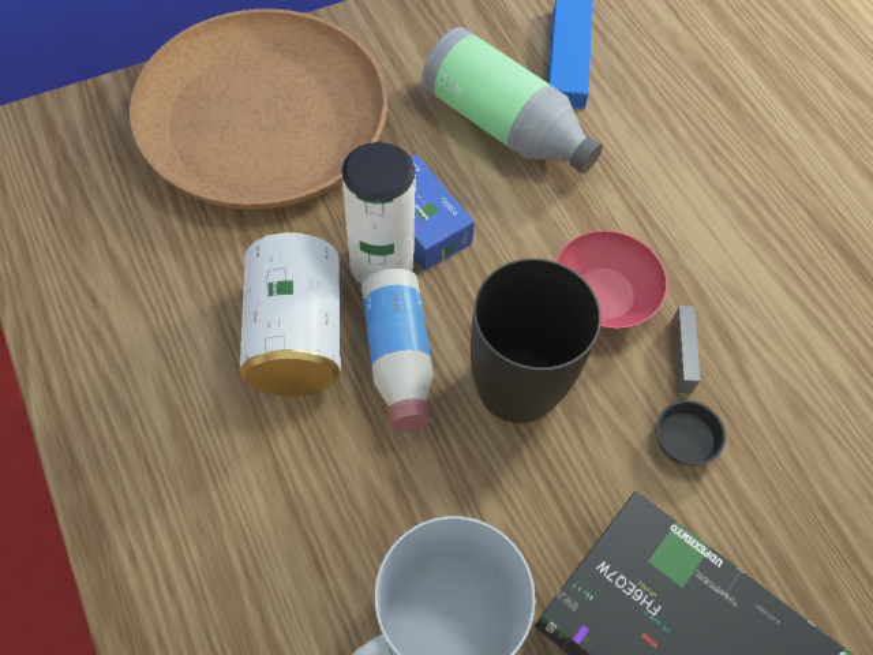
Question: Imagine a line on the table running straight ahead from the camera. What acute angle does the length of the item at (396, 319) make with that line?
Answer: 12 deg

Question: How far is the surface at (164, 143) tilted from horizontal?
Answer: 26 deg

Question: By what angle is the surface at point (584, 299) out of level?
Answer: 89 deg

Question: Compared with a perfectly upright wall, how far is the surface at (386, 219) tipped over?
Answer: 0 deg

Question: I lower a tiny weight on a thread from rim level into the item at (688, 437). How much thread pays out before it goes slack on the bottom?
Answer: 13 mm

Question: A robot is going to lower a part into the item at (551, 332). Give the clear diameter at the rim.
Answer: 84 mm

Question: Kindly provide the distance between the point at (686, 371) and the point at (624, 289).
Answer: 94 mm

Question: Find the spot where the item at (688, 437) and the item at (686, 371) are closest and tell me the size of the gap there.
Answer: 14 mm

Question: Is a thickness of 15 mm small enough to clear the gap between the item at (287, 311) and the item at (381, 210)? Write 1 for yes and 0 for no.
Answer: 0

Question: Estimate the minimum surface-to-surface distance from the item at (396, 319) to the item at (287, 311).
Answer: 19 mm

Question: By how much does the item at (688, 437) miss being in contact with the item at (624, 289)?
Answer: 67 mm

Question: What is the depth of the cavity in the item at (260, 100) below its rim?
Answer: 26 mm

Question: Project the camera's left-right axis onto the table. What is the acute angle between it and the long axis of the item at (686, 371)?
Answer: 86 deg

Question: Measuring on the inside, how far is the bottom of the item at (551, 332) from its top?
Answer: 115 mm

